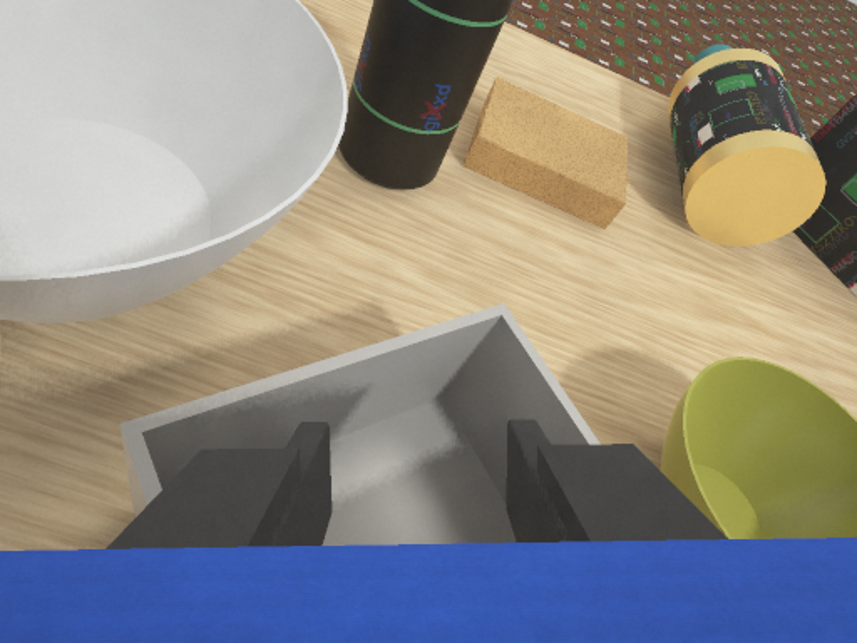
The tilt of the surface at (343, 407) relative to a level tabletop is 90°.
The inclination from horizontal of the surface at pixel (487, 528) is 0°.
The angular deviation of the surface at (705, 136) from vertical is 15°.
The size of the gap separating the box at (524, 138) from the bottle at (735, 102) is 34 mm.
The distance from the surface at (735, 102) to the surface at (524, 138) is 126 mm.
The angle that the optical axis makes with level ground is 50°.
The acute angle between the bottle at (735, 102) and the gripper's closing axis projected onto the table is 80°.
